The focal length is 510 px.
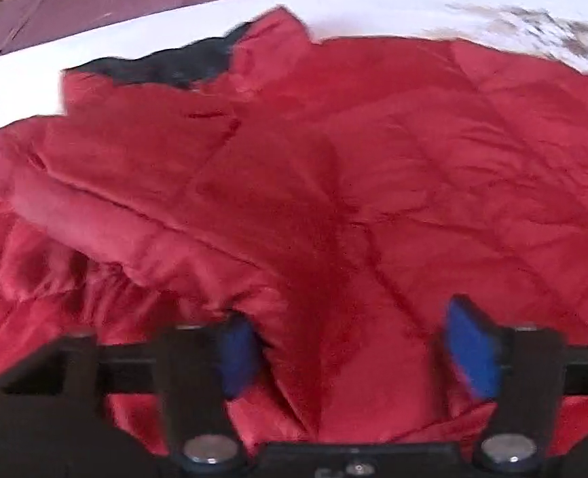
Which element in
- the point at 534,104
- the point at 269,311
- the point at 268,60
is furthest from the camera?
the point at 268,60

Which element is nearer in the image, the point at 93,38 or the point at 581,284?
the point at 581,284

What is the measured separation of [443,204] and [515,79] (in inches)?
5.23

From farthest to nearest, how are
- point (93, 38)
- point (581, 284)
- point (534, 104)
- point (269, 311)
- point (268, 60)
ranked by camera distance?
point (93, 38), point (268, 60), point (534, 104), point (581, 284), point (269, 311)

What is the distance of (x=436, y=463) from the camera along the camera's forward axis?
0.203 feet

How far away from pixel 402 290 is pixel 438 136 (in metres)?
0.101

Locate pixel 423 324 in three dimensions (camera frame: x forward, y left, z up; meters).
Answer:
(0.174, -0.045, -0.030)

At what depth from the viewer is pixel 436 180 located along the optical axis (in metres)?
0.228

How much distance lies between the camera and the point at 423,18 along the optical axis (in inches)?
15.15

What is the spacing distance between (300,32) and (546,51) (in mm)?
189

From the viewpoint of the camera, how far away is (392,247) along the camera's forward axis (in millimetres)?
203

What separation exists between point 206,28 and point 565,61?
0.295m

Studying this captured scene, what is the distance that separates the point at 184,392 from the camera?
0.082m

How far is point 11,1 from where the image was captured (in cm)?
141.7

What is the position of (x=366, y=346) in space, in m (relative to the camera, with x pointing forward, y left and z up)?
(0.168, -0.024, -0.036)

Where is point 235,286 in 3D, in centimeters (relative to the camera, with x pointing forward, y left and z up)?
(15.4, 1.8, -1.5)

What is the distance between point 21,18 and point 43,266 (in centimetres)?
150.8

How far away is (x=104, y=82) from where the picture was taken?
1.001 ft

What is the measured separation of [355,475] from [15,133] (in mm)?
279

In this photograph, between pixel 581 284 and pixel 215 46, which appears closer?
pixel 581 284

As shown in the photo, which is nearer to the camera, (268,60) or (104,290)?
(104,290)

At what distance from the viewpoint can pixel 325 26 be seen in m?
0.385

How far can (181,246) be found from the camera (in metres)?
0.163
